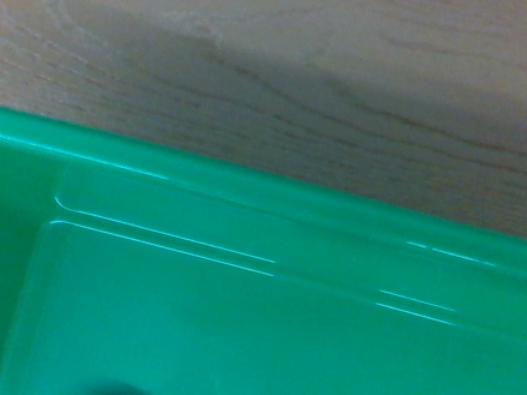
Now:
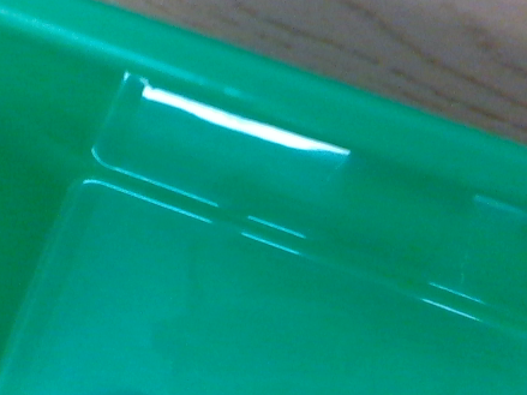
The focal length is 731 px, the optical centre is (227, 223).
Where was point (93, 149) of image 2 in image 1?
[56, 198]
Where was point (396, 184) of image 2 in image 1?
[244, 212]
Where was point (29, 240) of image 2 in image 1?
[13, 270]
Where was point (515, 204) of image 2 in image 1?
[308, 220]
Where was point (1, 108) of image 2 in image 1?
out of view
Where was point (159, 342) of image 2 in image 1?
[119, 338]
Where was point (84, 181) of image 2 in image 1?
[52, 222]
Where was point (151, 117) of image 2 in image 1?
[86, 180]
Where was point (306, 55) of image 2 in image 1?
[211, 111]
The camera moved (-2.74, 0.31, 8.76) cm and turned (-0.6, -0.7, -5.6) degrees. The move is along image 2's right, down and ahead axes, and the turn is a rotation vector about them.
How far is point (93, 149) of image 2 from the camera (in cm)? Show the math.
In image 1: (56, 198)
Lens distortion: small
With the camera's turn undone = (56, 198) rotated by (0.6, 0.7, 5.6) degrees = (69, 174)
Parallax in y = 174 - 149 = 25 px
Pixels from centre = 174 - 223 = -49 px
Depth = (focal length * move down - pixels from centre * move ahead) / parallax = (731 * 0.31 - (-49) * 8.76) / 25 = (226.61 - (-429.24)) / 25 = 655.85 / 25 = 26.2 cm
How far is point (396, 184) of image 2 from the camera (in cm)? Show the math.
In image 1: (244, 212)
Lens distortion: small
With the camera's turn undone = (244, 212) rotated by (0.6, 0.7, 5.6) degrees = (254, 206)
Parallax in x = 254 - 396 = -142 px
Pixels from centre = 254 - 227 = 27 px
Depth = (focal length * move right - pixels from centre * move ahead) / parallax = (731 * (-2.74) - 27 * 8.76) / (-142) = (-2002.94 - 236.52) / (-142) = -2239.46 / (-142) = 15.8 cm
